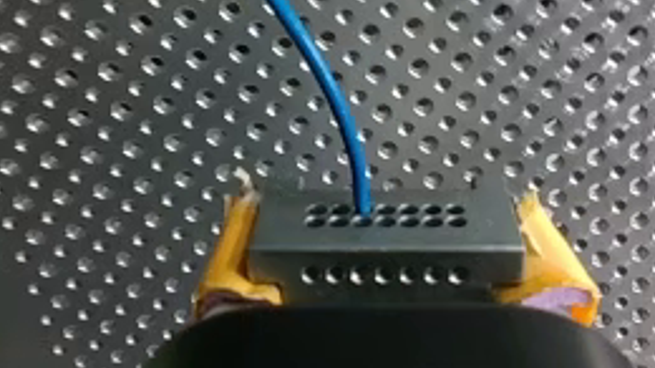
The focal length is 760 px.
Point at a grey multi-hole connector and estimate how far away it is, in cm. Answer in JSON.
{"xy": [434, 245], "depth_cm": 11.3}
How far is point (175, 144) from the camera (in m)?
0.367
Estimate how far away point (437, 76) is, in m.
0.353
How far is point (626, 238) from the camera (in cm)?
39.3
